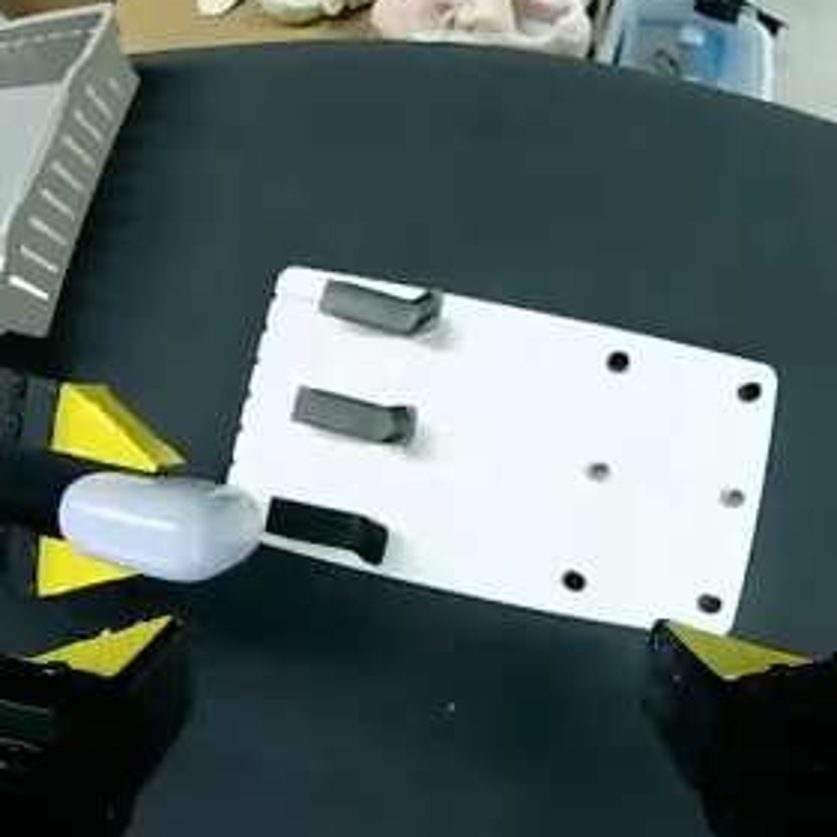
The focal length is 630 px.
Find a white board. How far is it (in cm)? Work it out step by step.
Pixel: (575, 476)
Opposite edges: (471, 594), (534, 314)
Apparent size = √((534 − 471)² + (594 − 314)²) = 287 px
Physical size ≈ 15.8 cm
Depth = focal length × physical size ÷ apparent size = 630 × 15.8 ÷ 287 = 34.7 cm
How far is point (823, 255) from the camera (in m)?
0.34
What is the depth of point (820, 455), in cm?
32.3
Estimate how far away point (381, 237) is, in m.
0.37
